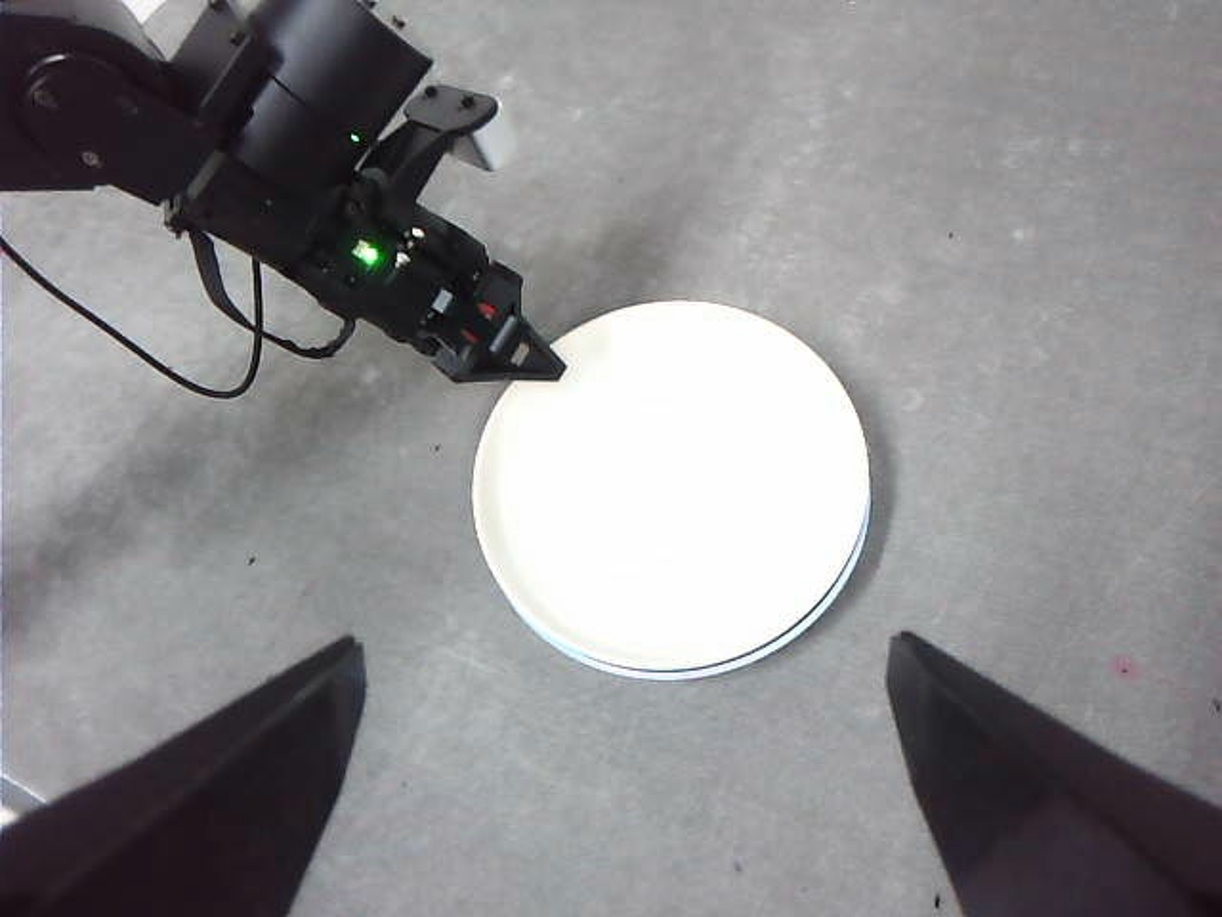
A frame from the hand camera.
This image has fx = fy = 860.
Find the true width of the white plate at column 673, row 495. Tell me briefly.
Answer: About 8.0 inches across.
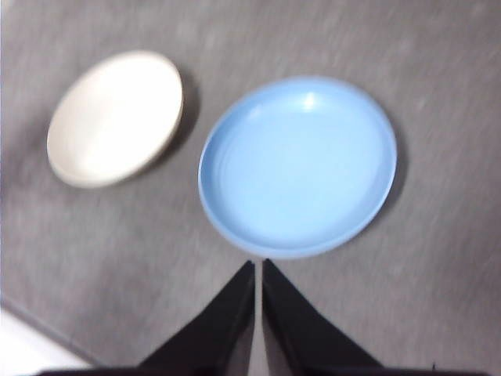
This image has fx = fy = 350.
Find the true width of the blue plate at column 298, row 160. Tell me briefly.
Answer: About 7.8 inches across.
